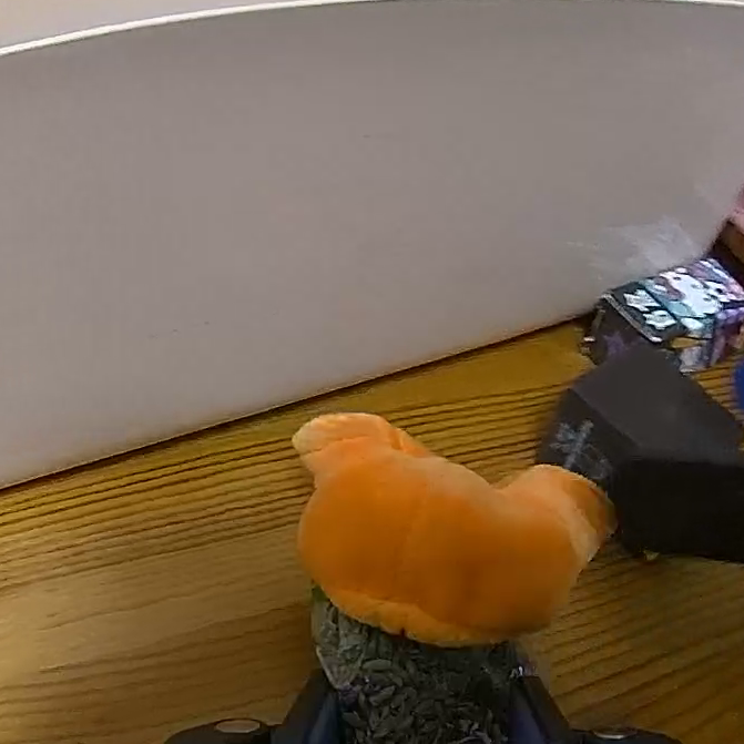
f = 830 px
<question>To push the beige plastic bin at pixel x=160, y=133 off the farther of the photo's left and right edges, which side of it do I poke, left or right?</question>
<answer>left</answer>
<question>To centre the beige plastic bin at pixel x=160, y=133, which direction would be productive to pan, left or right?</question>
<answer>left</answer>
